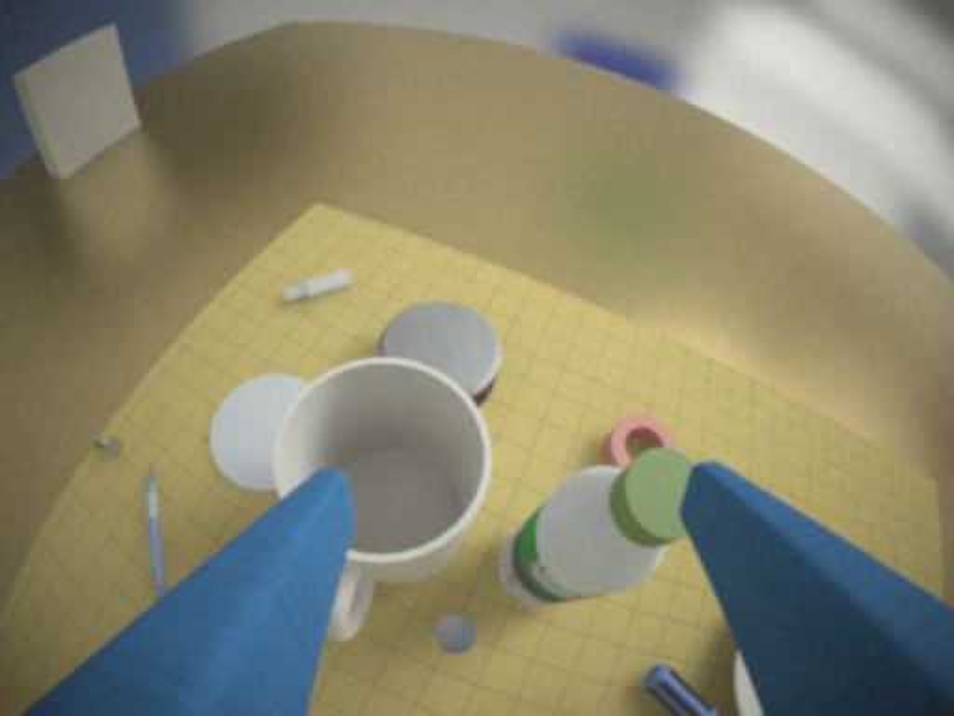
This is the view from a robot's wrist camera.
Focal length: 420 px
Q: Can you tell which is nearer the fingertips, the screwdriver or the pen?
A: screwdriver
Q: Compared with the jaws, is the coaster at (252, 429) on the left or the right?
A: left
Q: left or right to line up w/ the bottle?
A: right
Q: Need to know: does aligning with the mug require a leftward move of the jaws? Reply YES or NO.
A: YES
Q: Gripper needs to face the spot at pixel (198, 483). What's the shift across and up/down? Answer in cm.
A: left: 19.9, down: 10.6
